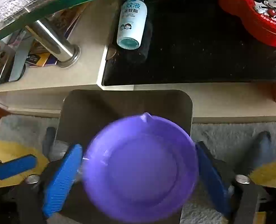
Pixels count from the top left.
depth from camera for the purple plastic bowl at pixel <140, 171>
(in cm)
That's 11.5 cm.
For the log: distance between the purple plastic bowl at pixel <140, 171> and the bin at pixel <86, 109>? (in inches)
About 6.1 in, straight-line.
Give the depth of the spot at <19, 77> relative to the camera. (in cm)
31.5 cm or so.
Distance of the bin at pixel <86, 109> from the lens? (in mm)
The depth is 242 mm.
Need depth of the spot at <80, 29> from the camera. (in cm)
Somewhere near 31.6 cm.
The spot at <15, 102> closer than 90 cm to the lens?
Yes.
